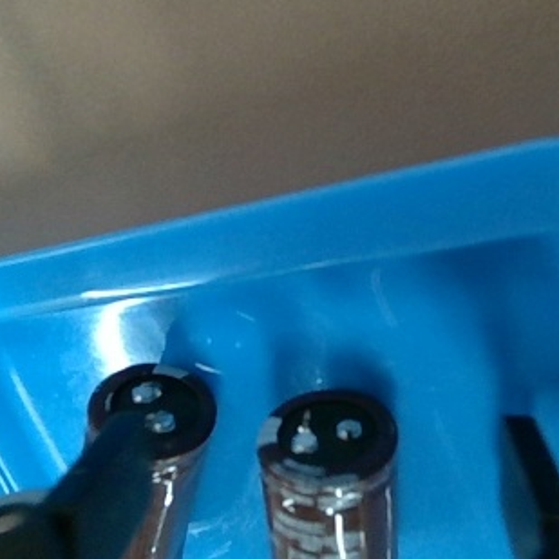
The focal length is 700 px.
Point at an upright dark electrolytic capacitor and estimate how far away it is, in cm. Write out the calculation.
Location: (324, 514)
Edge pixels: (265, 506), (393, 506)
Apparent span = 393 - 265 = 128 px
Actual span: about 2.6 cm
Depth = focal length * actual span / apparent span = 700 * 2.6 / 128 = 14.2 cm
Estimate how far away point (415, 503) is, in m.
0.17
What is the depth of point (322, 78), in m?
0.14
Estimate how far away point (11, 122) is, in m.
0.17
